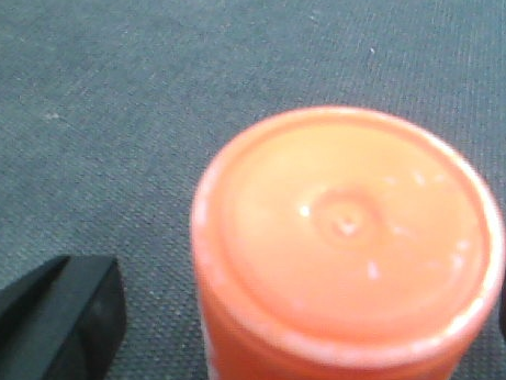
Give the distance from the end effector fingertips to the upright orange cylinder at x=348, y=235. 1.8 in
